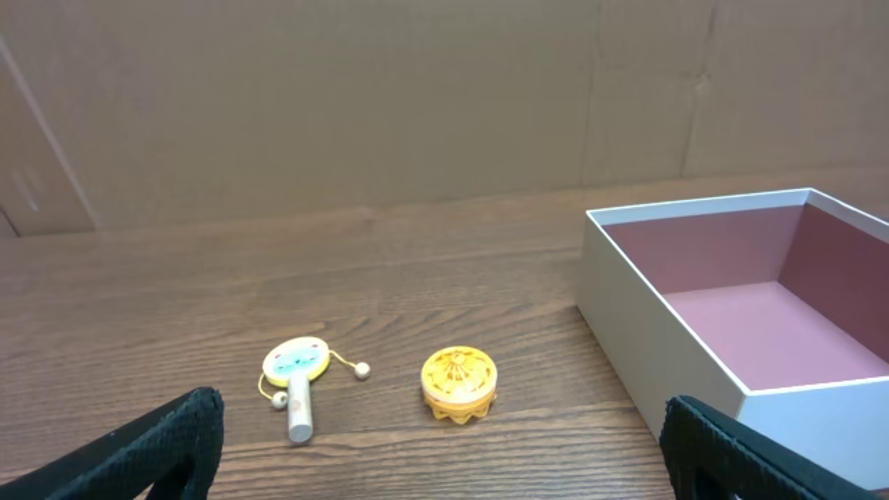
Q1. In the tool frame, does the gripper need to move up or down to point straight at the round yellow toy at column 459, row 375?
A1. down

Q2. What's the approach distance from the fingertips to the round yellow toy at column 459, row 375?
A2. about 166 mm

